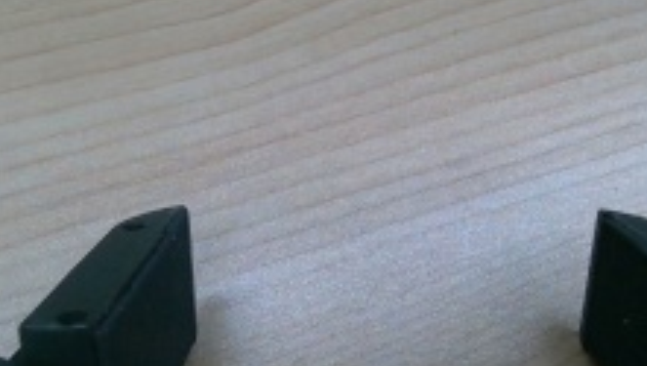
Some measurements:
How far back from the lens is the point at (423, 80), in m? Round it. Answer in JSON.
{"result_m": 0.14}
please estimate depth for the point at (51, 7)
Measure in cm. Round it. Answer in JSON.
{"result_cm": 15}
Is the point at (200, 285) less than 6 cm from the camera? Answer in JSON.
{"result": false}
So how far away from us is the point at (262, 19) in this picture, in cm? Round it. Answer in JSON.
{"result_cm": 15}
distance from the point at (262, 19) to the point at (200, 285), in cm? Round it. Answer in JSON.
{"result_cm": 7}
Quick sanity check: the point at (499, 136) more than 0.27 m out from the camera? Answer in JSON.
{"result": false}
